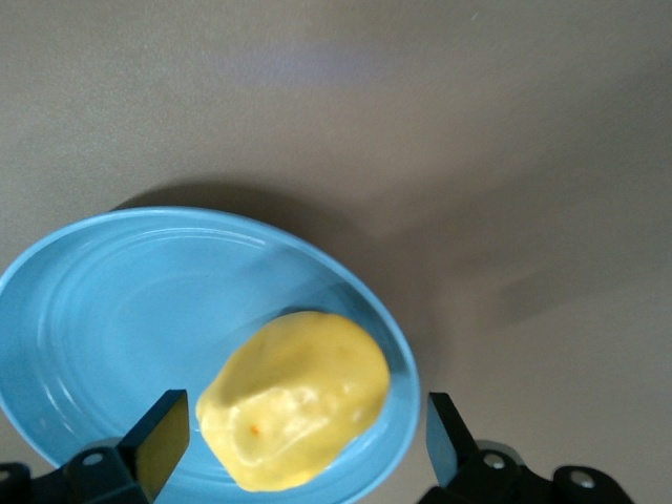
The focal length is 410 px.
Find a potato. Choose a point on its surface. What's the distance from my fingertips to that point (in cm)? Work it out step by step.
Where the fingertips would meet: at (311, 401), depth ≈ 16.4 cm
Potato: at (293, 399), depth ≈ 15.8 cm
Forward = object depth − fingertip depth = 15.8 − 16.4 = -0.6 cm
Right of the fingertips ≈ -0.7 cm
Down from the fingertips ≈ -0.3 cm
Straight-line distance = √(forward² + right² + down²) = √((-0.6)² + (-0.7)² + (-0.3)²) = 1.0 cm
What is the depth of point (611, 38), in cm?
14.1
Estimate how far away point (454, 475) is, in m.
0.106
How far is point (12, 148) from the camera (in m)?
0.166
